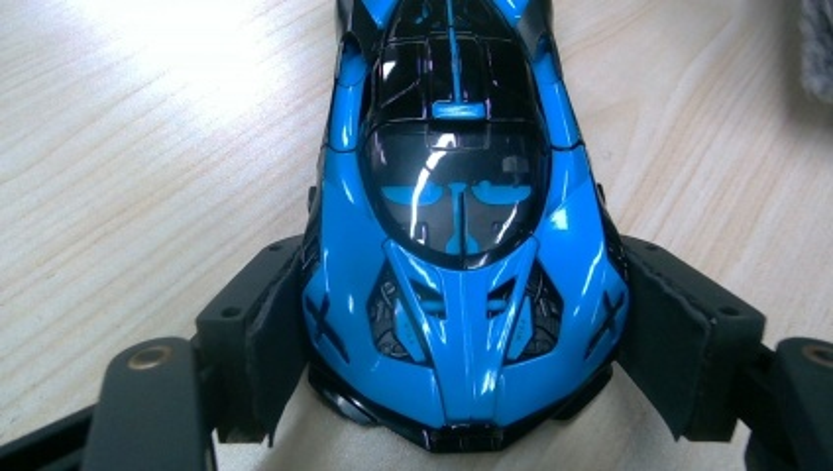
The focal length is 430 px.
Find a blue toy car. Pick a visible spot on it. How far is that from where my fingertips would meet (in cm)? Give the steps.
Where the fingertips would meet: pixel (453, 264), depth ≈ 11.4 cm
Blue toy car: pixel (464, 275), depth ≈ 7.7 cm
Forward = object depth − fingertip depth = 7.7 − 11.4 = -3.7 cm
Right of the fingertips ≈ -0.1 cm
Down from the fingertips ≈ 0.0 cm
Total distance = √(forward² + right² + down²) = √((-3.7)² + (-0.1)² + 0.0²) = 3.7 cm
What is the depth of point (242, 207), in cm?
12.3
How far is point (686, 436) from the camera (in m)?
0.067
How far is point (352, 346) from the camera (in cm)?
7.5
